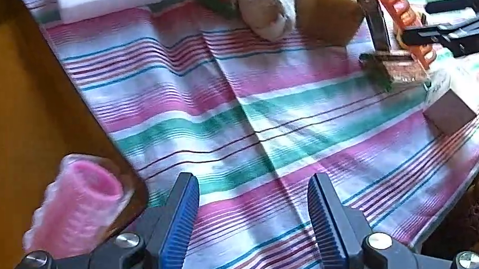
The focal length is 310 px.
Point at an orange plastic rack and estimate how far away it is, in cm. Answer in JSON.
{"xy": [406, 18], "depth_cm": 29.7}
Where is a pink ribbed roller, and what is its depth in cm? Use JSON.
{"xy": [80, 208], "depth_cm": 10.9}
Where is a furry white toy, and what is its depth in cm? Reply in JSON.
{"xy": [267, 3], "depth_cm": 27.0}
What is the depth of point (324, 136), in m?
0.257
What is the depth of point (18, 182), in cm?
15.3
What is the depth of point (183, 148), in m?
0.207
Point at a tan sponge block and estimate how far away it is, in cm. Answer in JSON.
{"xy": [326, 5], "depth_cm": 30.5}
